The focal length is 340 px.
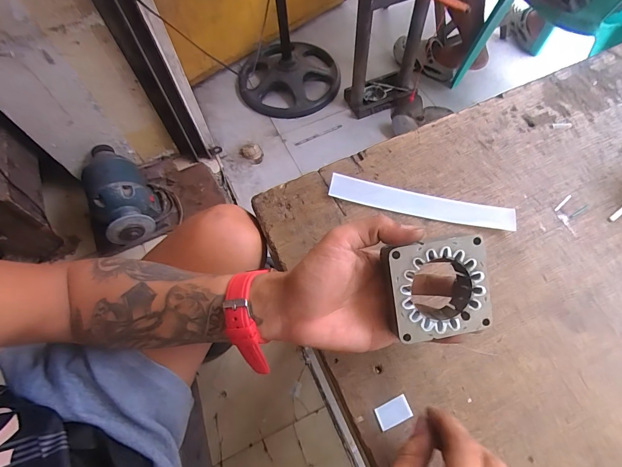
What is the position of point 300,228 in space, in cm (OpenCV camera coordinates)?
(-1.2, -0.6, 38.1)

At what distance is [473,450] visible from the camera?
0.679ft

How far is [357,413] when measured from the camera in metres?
0.297

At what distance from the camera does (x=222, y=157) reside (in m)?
1.281

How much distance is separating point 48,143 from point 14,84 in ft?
0.538

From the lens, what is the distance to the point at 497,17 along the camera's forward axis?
1.087 metres

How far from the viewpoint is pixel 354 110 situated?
133.7 cm

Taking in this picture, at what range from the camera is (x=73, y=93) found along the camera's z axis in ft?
2.701

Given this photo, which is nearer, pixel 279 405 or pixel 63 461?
pixel 63 461

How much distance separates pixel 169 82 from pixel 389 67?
978mm

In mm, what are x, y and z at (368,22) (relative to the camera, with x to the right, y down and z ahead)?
(175, -639, 1020)

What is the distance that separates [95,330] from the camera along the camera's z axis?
309 millimetres

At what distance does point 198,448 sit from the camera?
1.679ft

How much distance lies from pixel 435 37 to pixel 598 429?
1412 mm

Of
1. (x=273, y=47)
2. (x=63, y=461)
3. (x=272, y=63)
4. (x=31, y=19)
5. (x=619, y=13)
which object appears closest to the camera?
(x=63, y=461)

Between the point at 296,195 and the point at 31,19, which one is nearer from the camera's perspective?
the point at 296,195

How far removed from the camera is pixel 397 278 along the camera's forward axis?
0.250 metres

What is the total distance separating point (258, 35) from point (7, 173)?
1132 millimetres

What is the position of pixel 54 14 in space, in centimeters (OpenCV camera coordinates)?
(-51.8, -44.3, 68.2)

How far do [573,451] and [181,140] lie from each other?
43.14 inches

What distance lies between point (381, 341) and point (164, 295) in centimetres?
19.1

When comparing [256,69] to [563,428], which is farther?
[256,69]

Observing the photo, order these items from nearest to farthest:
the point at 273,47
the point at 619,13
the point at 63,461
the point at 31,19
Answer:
the point at 63,461, the point at 31,19, the point at 619,13, the point at 273,47
